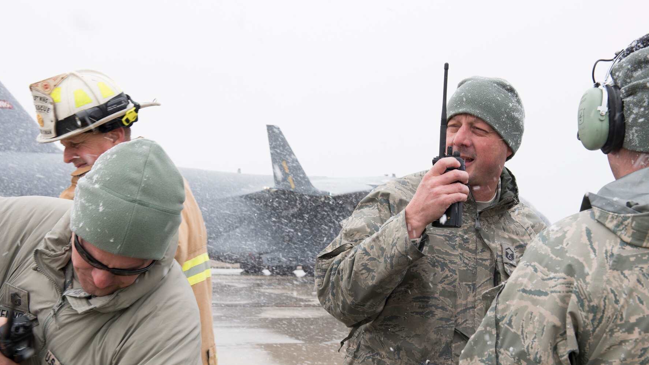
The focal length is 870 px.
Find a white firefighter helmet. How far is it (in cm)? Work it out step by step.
Pixel: (82, 104)
Opposite edges: (36, 106), (158, 103)
Size in the image = √((158 − 36)² + (106 − 103)²) = 122 px
True size ≈ 33.3 cm
Depth = focal length × true size ÷ size in the image = 870 × 33.3 ÷ 122 = 237.5 cm
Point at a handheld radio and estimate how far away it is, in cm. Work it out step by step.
Pixel: (457, 206)
Opposite edges: (446, 63), (451, 227)
Size in the image = √((451 − 446)² + (227 − 63)²) = 164 px
True size ≈ 36.1 cm
Depth = focal length × true size ÷ size in the image = 870 × 36.1 ÷ 164 = 191.5 cm
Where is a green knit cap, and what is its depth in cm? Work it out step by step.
Pixel: (129, 201)
Opposite edges: (106, 251), (156, 142)
Size in the image = √((156 − 106)² + (251 − 142)²) = 120 px
True size ≈ 21.2 cm
Depth = focal length × true size ÷ size in the image = 870 × 21.2 ÷ 120 = 153.7 cm
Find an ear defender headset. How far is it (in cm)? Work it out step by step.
Pixel: (601, 114)
Opposite edges: (599, 149), (605, 59)
Size in the image = √((605 − 599)² + (149 − 59)²) = 90 px
True size ≈ 15.9 cm
Depth = focal length × true size ÷ size in the image = 870 × 15.9 ÷ 90 = 153.7 cm
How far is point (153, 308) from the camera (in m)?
1.612
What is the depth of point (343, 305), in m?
1.993
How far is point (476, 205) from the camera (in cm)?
216.9
